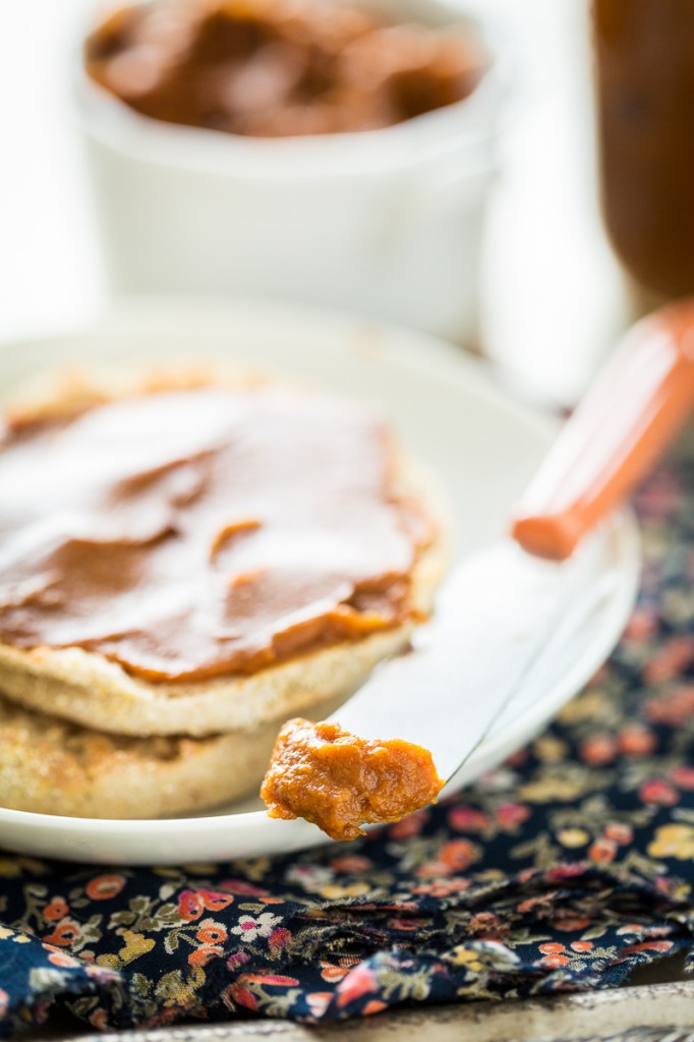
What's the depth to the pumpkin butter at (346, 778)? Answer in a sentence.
The camera is separated from the pumpkin butter at (346, 778) by 33.2 centimetres.
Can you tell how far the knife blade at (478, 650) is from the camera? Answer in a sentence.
The knife blade at (478, 650) has a depth from the camera of 36.7 centimetres.
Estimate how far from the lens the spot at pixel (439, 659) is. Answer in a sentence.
The spot at pixel (439, 659) is at a depth of 36.5 centimetres.
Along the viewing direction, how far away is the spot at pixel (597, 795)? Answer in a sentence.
The spot at pixel (597, 795) appears at a camera distance of 38.3 centimetres.
